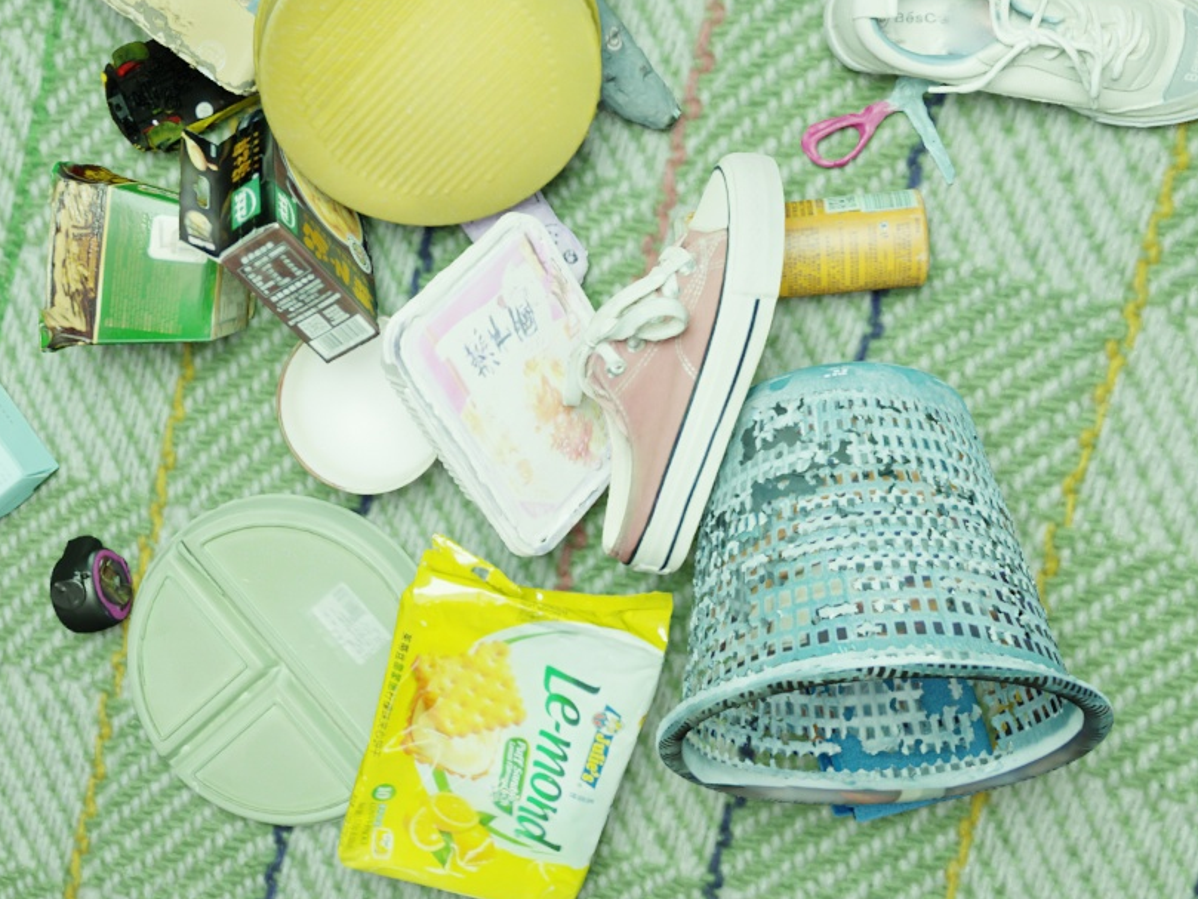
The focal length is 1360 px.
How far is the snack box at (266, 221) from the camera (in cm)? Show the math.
Opposite edges: (183, 132), (374, 336)
True size across the line of sight: about 16.5 cm
Size in the image = sqrt((374 - 183)^2 + (336 - 132)^2) = 279 px
Depth = focal length * true size / size in the image = 1360 * 16.5 / 279 = 80.4 cm
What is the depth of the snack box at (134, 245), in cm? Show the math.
Opposite edges: (43, 302), (253, 302)
True size across the line of sight: about 13.3 cm
Size in the image = 253 - 43 = 210 px
Depth = focal length * true size / size in the image = 1360 * 13.3 / 210 = 86.1 cm
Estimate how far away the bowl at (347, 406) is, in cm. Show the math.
Opposite edges: (304, 344), (376, 495)
True size across the line of sight: about 10.7 cm
Size in the image = sqrt((376 - 304)^2 + (495 - 344)^2) = 167 px
Depth = focal length * true size / size in the image = 1360 * 10.7 / 167 = 87.1 cm
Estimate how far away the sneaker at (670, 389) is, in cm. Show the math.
Opposite edges: (760, 153), (609, 554)
True size across the line of sight: about 23.6 cm
Size in the image = sqrt((760 - 609)^2 + (554 - 153)^2) = 428 px
Depth = focal length * true size / size in the image = 1360 * 23.6 / 428 = 75.0 cm
